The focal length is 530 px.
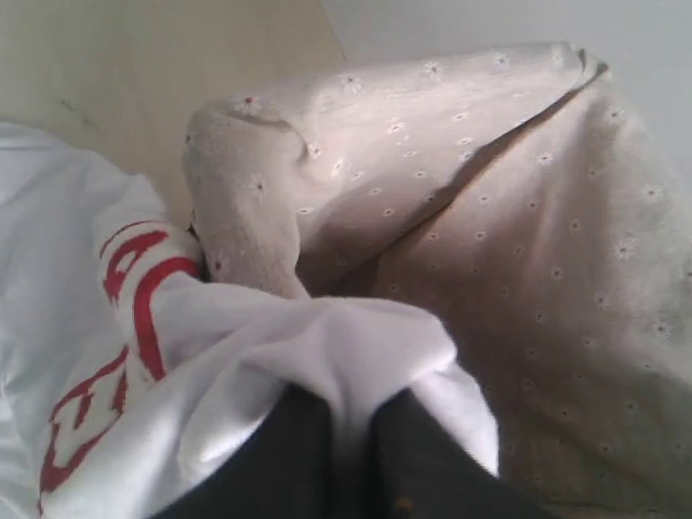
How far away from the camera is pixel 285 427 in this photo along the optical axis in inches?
3.23

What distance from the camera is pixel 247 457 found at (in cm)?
7.4

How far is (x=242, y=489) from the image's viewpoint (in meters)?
0.066

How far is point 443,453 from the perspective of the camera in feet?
0.252

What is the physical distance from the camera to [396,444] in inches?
3.04

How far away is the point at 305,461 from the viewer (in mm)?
73

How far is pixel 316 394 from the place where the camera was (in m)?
0.091

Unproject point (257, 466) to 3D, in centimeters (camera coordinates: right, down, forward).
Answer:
(-1.2, 3.0, 7.2)

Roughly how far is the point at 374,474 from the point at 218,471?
0.021 meters

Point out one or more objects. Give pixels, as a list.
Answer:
- white T-shirt (325, 336)

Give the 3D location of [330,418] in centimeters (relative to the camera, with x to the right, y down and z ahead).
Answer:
(-0.2, 2.9, 8.6)

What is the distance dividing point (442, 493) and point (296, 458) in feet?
0.066

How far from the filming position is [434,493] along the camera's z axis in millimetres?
65
